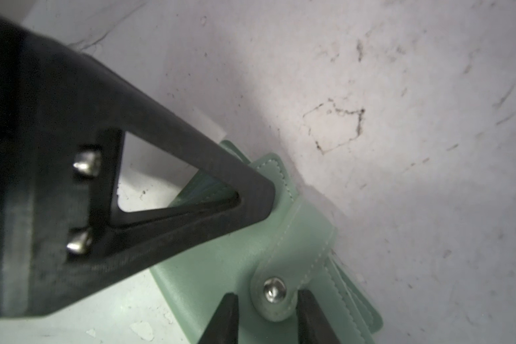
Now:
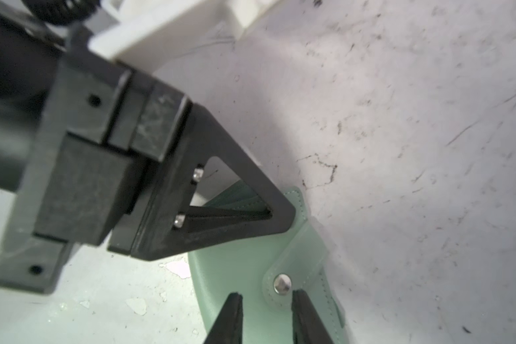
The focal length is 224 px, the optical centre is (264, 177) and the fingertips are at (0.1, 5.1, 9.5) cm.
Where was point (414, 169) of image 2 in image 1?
[495, 85]
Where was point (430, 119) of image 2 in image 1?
out of view
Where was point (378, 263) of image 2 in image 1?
[451, 242]
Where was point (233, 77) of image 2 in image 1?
[199, 21]
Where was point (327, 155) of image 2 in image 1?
[346, 98]
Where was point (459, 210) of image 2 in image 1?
out of view
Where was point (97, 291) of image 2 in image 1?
[100, 318]
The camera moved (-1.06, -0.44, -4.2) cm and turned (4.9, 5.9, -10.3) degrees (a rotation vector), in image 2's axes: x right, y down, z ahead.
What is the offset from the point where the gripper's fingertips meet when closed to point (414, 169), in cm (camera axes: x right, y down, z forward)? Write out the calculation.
Same point in image 1: (495, 85)
Lens distortion: small
With the camera's turn undone = (495, 85) rotated by (-4.9, -5.9, 10.3) degrees = (457, 149)
Disparity in x = 457 - 414 = 43 px
Pixels from centre = 457 - 264 = 193 px
Depth = (focal length * move right - pixels from centre * move ahead) / disparity = (224 * (-1.06) - 193 * (-4.2)) / 43 = (-237.44 - (-810.6)) / 43 = 573.16 / 43 = 13.3 cm
Right of the camera = (x - centre x) * depth / focal length = (414 - 264) * 13.3 / 224 = 8.9 cm
Down from the camera = (y - centre y) * depth / focal length = (169 - 177) * 13.3 / 224 = -0.5 cm
Offset = (right, down, depth) - fingertips = (8.9, -0.5, 13.3) - (0.1, 5.1, 9.5) = (8.8, -5.6, 3.8) cm
Would the fingertips close on that exact spot? no
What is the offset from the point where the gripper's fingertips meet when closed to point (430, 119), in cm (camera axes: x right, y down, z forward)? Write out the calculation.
Same point in image 1: out of view, so can't triangulate
Estimated depth: about 13.3 cm
Right of the camera: about 9.9 cm
Down from the camera: about -3.2 cm
Offset = (right, down, depth) - fingertips = (9.9, -3.2, 13.3) - (0.1, 5.1, 9.5) = (9.8, -8.3, 3.8) cm
Would the fingertips close on that exact spot? no
